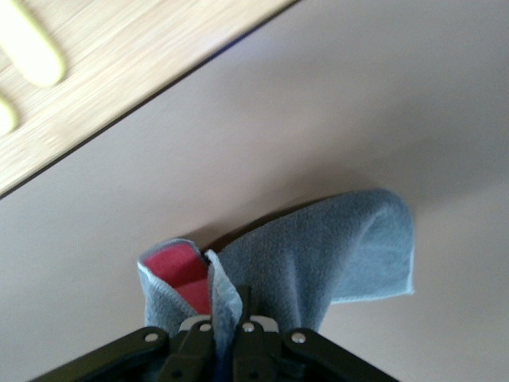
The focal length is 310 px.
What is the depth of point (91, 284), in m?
0.26
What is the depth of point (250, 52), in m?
0.19
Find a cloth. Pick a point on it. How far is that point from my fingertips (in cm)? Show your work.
Where the fingertips would meet: at (236, 304), depth ≈ 16.4 cm
Cloth: at (343, 248), depth ≈ 19.5 cm
Ahead = object depth - fingertip depth = 19.5 - 16.4 = 3.1 cm
Right of the fingertips ≈ 6.6 cm
Down from the fingertips ≈ -2.4 cm
Distance = √(ahead² + right² + down²) = √(3.1² + 6.6² + (-2.4)²) = 7.7 cm
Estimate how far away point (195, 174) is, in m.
0.22
